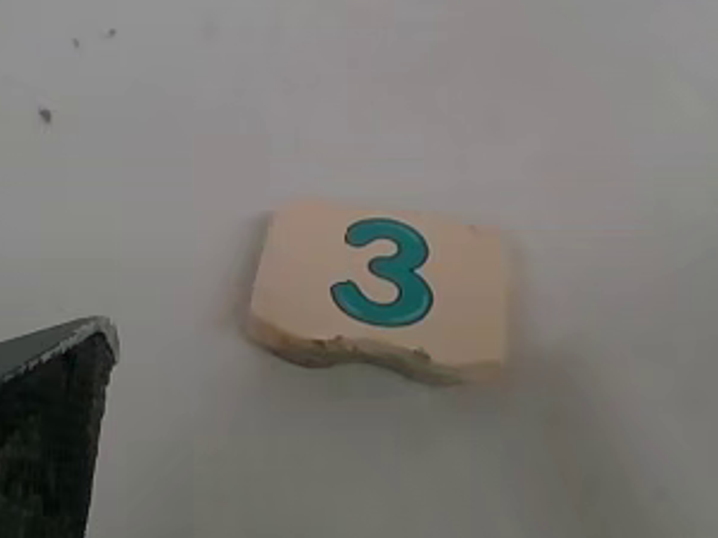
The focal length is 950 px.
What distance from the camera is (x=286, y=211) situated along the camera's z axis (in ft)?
0.47

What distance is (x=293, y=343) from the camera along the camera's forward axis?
0.415 feet

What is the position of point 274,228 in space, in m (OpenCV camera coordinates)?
(-0.013, -0.006, 0.140)

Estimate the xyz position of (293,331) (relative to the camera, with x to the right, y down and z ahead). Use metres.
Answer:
(-0.009, 0.008, 0.127)

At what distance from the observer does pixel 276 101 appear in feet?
0.54

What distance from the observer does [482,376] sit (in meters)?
0.13

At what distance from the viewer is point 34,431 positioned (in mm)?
78

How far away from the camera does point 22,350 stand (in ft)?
0.27

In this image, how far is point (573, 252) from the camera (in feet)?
0.50

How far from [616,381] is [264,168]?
0.06m

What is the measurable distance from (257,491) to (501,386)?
0.125 ft

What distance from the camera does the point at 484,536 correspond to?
0.12m

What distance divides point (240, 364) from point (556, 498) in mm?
45

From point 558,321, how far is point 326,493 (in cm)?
4.7

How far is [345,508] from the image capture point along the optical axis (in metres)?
0.12

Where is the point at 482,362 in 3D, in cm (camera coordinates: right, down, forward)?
(1.7, 1.3, 12.8)
